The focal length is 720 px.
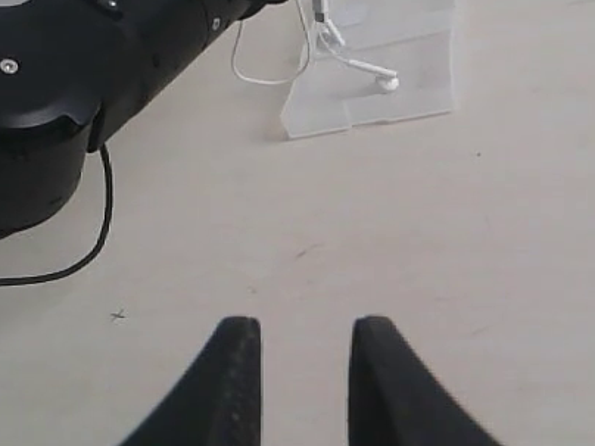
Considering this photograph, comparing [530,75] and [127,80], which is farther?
[530,75]

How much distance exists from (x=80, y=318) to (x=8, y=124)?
0.651 feet

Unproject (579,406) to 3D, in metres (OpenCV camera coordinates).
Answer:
(0.107, 0.070, 0.284)

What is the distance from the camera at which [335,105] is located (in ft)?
1.59

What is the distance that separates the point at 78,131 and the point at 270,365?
14.7cm

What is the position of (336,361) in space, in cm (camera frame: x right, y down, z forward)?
(1.8, 6.3, 33.8)

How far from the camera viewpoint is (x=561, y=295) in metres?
0.32

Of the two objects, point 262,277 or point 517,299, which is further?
point 262,277

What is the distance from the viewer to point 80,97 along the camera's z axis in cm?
26.8

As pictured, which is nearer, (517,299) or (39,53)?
(39,53)

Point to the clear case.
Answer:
(420, 64)

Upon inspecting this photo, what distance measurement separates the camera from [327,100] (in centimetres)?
49.0

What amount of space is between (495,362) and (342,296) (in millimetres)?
85

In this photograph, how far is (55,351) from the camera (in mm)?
411

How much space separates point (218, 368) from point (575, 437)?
21.9 cm

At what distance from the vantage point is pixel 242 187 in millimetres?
457

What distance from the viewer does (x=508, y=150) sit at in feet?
1.30

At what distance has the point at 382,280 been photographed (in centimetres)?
36.2
